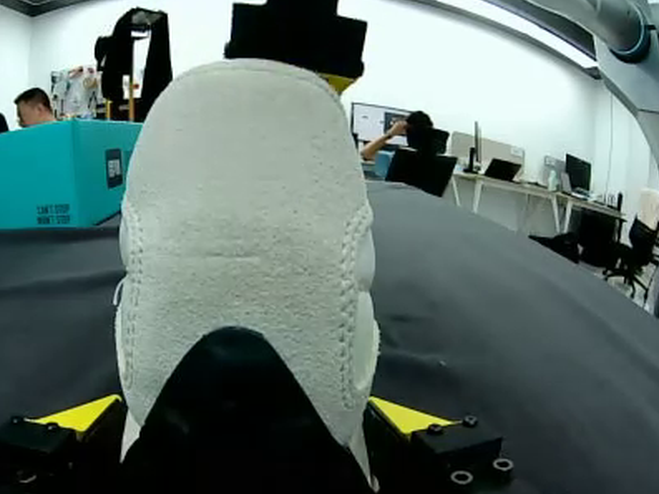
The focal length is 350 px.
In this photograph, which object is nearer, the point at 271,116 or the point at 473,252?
the point at 271,116

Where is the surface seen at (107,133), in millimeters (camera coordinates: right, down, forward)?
(-294, -165, 392)

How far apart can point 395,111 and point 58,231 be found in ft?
10.472

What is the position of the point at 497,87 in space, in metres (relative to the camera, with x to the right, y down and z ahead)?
(1.930, -1.729, 3.256)

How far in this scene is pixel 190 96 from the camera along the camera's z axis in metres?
0.071

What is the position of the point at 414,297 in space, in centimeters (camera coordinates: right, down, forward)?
(6.5, 3.7, 26.1)

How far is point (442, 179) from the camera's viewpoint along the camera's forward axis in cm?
217.5

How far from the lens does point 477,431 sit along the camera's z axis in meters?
0.073

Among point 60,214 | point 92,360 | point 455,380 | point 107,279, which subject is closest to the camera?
point 92,360

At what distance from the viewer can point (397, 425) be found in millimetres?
87

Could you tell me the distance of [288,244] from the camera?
2.81 inches

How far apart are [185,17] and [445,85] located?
101.91 inches

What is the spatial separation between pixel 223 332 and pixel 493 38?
4295 millimetres

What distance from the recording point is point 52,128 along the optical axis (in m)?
0.291

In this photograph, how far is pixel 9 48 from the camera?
1.930 m

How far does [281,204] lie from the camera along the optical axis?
73mm

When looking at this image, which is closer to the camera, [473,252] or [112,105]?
[473,252]

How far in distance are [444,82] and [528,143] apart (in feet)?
4.169

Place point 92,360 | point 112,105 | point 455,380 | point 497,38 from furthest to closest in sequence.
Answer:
point 497,38
point 112,105
point 455,380
point 92,360

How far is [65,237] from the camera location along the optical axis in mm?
309

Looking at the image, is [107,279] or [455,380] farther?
[107,279]

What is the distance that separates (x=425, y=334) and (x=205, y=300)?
17.1cm

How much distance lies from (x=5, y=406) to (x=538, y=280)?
439 mm
